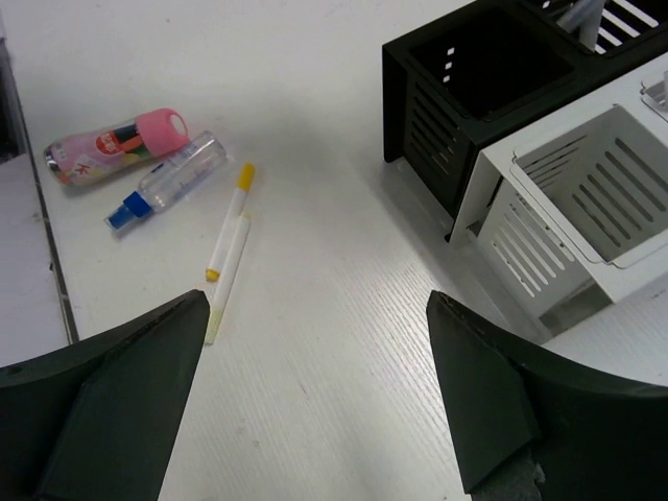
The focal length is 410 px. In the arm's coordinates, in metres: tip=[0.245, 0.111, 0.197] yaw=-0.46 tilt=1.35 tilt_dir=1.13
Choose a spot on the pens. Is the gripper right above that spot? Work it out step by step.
Pens: pixel (228, 251)
Going straight down, the gripper lands at: (348, 384)
Error right in the image ≈ -0.109 m
Error up in the image ≈ 0.118 m
Image right, in the arm's axes = (cos(yaw), sin(yaw)) = (cos(-0.46), sin(-0.46)) = (0.896, -0.444)
Image up, in the arm's axes = (-sin(yaw), cos(yaw)) = (0.444, 0.896)
Move = error right · image right + error up · image up = -0.109 · (0.896, -0.444) + 0.118 · (0.444, 0.896) = (-0.045, 0.154) m
Goal = tip + move = (0.245, 0.111) + (-0.045, 0.154) = (0.200, 0.265) m
Distance to move = √((-0.045)² + 0.154²) = 0.160 m
Lined up (within 0.02 m)? 0.160 ≥ 0.02, so no
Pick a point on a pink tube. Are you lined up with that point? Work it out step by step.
Pink tube: pixel (115, 141)
Going straight down, the gripper lands at: (348, 384)
Error right in the image ≈ -0.225 m
Error up in the image ≈ 0.226 m
Image right, in the arm's axes = (cos(yaw), sin(yaw)) = (cos(-0.46), sin(-0.46)) = (0.896, -0.444)
Image up, in the arm's axes = (-sin(yaw), cos(yaw)) = (0.444, 0.896)
Move = error right · image right + error up · image up = -0.225 · (0.896, -0.444) + 0.226 · (0.444, 0.896) = (-0.101, 0.302) m
Goal = tip + move = (0.245, 0.111) + (-0.101, 0.302) = (0.144, 0.413) m
Distance to move = √((-0.101)² + 0.302²) = 0.318 m
Lined up (within 0.02 m)? 0.318 ≥ 0.02, so no
